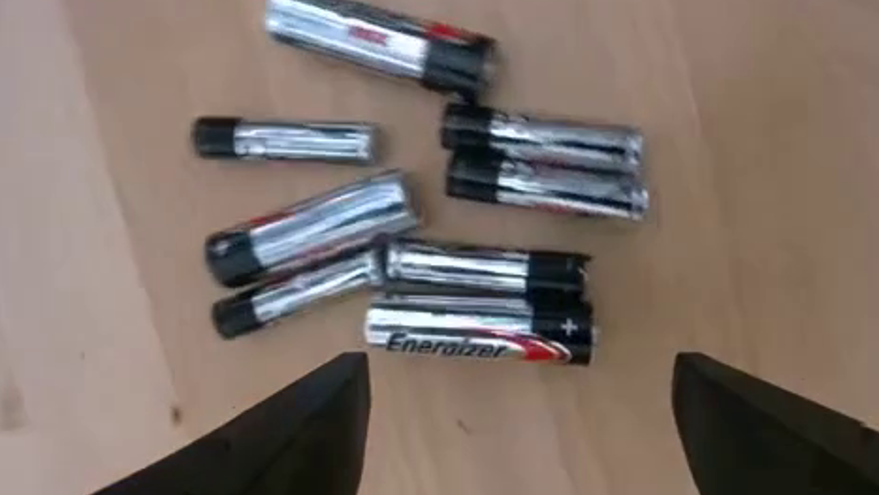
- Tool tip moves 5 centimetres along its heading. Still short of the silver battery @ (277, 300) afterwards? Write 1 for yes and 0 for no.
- 0
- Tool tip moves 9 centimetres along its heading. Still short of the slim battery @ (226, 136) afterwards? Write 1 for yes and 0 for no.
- 0
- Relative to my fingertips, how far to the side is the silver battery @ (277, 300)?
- 5.6 centimetres to the left
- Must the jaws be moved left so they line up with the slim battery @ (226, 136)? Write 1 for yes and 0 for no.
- 1
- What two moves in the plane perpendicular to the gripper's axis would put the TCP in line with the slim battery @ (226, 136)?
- 6.7 centimetres to the left, 3.7 centimetres up
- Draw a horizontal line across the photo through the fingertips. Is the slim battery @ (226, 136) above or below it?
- above
